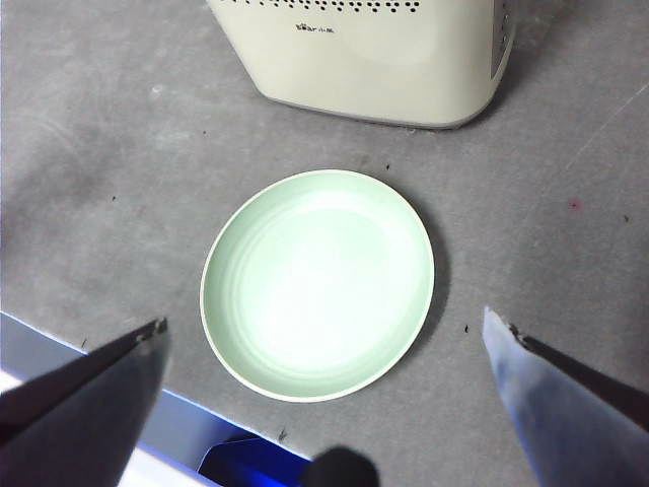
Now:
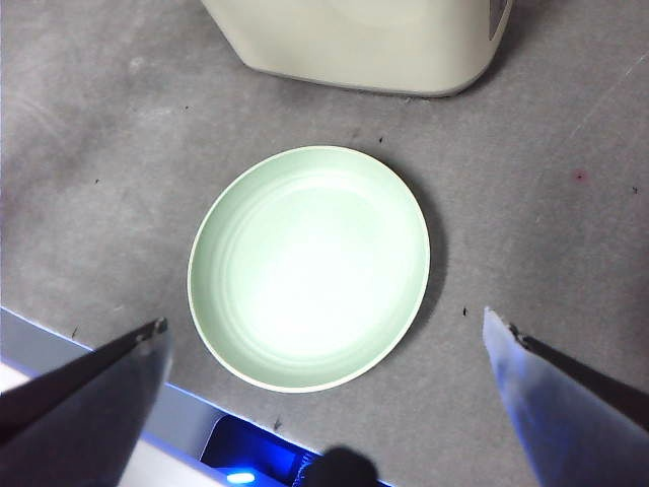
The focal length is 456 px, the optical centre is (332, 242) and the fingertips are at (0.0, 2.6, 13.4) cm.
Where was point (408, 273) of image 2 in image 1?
[412, 290]
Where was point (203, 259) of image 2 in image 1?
[215, 274]
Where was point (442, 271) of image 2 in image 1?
[445, 290]
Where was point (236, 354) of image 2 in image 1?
[244, 364]
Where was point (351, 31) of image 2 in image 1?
[363, 66]
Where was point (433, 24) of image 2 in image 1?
[439, 62]
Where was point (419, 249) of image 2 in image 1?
[423, 267]
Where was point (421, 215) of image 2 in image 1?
[426, 236]
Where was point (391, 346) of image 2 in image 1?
[396, 359]
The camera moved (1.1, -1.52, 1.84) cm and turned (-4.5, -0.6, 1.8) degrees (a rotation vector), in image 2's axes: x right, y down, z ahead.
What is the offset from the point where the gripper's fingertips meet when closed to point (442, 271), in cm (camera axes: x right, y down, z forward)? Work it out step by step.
Match in image 1: (445, 290)
Lens distortion: small
With the camera's turn undone = (445, 290) rotated by (4.5, 0.6, -1.8) degrees = (450, 250)
Shift in y = 250 - 271 = -21 px
Pixels from centre = 250 - 242 = 8 px
Depth = (focal length × move down - pixels from centre × move ahead) / shift = (456 × (-1.52) - 8 × 1.84) / (-21) = (-693.12 - 14.72) / (-21) = -707.84 / (-21) = 33.7 cm
Right of the camera = (x - centre x) × depth / focal length = (442 - 332) × 33.7 / 456 = 8.1 cm
Down from the camera = (y - centre y) × depth / focal length = (271 - 242) × 33.7 / 456 = 2.1 cm
Offset = (right, down, depth) - fingertips = (8.1, 2.1, 33.7) - (0.0, 2.6, 13.4) = (8.1, -0.5, 20.3) cm
If I closed now, would that point be between the fingertips? no
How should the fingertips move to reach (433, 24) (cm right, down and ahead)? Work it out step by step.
Match in image 1: (439, 62)
Lens distortion: small
With the camera's turn undone = (439, 62) rotated by (4.5, 0.6, -1.8) degrees = (441, 15)
Shift in y = 15 - 24 = -9 px, too small to triangulate
Estimated depth ≈ 30.7 cm
Right of the camera ≈ 6.7 cm
Down from the camera ≈ -14.5 cm
Offset = (right, down, depth) - fingertips = (6.7, -14.5, 30.7) - (0.0, 2.6, 13.4) = (6.7, -17.1, 17.3) cm
If I closed now, would that point be between the fingertips? no
